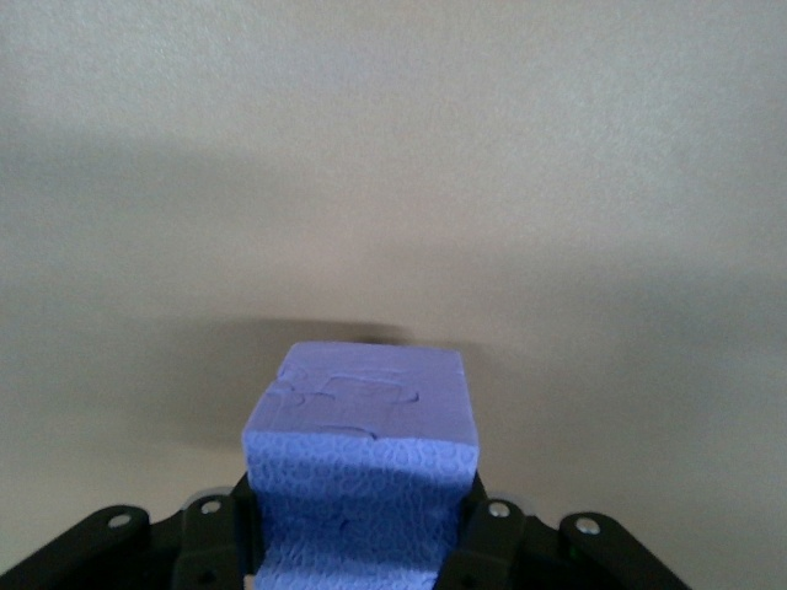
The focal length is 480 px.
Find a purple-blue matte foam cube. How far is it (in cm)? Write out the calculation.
Position in the image: (362, 436)
Edge pixels: (247, 465), (476, 465)
Apparent span = 476 - 247 = 229 px
Actual span ≈ 5.8 cm
Distance = focal length · actual span / apparent span = 480 · 5.8 / 229 = 12.2 cm
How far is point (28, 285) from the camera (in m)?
0.197
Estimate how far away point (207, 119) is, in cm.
18.0
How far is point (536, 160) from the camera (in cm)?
18.7
